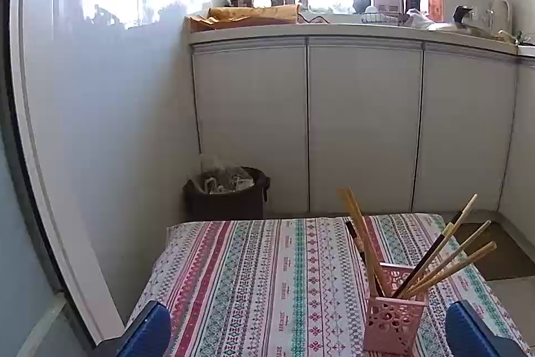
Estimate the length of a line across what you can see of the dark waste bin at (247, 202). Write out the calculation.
Actual span ≈ 26.2 cm
Opposite edges: (184, 194), (267, 192)
Span in the image = √((267 - 184)² + (194 - 192)²) = 83 px
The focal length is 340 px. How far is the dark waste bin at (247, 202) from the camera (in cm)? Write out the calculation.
Depth = focal length · actual span / span in the image = 340 · 26.2 / 83 = 107.3 cm
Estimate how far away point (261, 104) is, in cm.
110.9
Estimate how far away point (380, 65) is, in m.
1.049
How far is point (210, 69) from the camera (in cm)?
105.0
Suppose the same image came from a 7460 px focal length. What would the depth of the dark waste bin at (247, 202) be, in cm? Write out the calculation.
Depth = focal length · actual span / span in the image = 7460 · 26.2 / 83 = 2354.8 cm
